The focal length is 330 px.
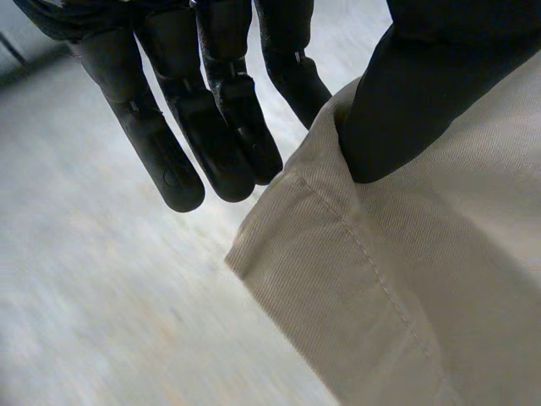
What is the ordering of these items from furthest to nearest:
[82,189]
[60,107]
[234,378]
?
[60,107]
[82,189]
[234,378]

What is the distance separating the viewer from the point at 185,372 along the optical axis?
0.525 m

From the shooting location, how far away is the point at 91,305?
611 millimetres

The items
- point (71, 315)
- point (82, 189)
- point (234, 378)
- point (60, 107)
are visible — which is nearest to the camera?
point (234, 378)

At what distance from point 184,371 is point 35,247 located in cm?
44.1

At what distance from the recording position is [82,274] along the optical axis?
0.651m

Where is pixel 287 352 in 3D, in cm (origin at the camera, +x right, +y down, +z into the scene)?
(2.6, 23.0, 52.0)

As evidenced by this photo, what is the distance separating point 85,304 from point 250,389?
1.145 feet

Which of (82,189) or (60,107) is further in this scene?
(60,107)

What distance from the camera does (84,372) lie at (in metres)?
0.547

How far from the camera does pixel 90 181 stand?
0.782 meters

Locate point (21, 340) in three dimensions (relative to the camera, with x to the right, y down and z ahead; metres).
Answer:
(-0.451, 0.243, 0.594)

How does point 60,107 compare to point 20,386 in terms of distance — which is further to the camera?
point 60,107

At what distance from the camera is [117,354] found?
0.556m

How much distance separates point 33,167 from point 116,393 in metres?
0.621

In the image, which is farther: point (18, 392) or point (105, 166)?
point (105, 166)

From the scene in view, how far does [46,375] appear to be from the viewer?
555 millimetres

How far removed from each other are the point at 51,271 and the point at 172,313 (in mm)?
286

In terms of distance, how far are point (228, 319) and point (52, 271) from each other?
38.7cm

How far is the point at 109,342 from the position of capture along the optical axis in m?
0.570

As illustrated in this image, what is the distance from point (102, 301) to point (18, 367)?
166mm

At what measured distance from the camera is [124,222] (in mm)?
705

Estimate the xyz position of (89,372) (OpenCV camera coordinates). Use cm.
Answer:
(-30.3, 27.7, 54.6)
